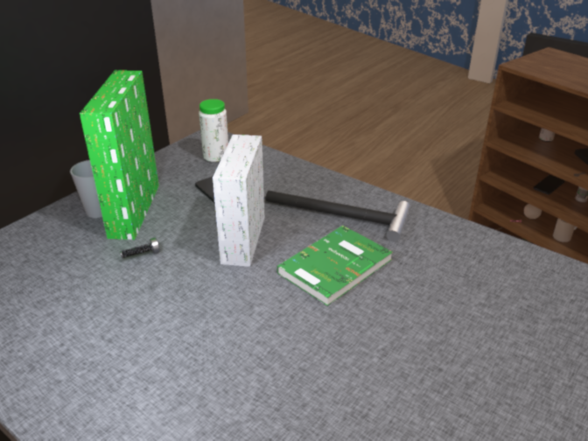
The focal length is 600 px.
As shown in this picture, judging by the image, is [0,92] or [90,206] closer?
[90,206]

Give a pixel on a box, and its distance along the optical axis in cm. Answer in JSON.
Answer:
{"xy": [240, 199], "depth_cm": 103.0}

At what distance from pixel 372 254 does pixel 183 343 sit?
384 millimetres

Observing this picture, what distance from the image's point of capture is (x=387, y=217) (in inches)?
47.56

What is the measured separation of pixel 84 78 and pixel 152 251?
1.897 ft

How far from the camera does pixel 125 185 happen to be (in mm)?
1115

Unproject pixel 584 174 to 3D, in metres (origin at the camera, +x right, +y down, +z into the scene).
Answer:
(1.050, -0.166, 2.213)

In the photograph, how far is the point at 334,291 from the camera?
40.51 inches

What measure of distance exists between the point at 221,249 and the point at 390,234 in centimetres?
32.9

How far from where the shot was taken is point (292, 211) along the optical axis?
49.85 inches

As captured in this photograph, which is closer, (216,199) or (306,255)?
(216,199)

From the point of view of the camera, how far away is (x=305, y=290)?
3.467 ft

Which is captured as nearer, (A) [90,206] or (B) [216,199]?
(B) [216,199]

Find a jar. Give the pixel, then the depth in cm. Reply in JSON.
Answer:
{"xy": [213, 129], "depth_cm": 138.6}

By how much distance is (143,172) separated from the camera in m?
1.231

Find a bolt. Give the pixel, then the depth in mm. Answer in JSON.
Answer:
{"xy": [142, 248], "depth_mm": 1127}

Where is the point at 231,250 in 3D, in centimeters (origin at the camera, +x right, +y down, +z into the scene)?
(-11.5, 5.6, 109.6)

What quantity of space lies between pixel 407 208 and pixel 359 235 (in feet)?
0.449

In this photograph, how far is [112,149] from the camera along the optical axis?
1068mm

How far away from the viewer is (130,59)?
5.126ft
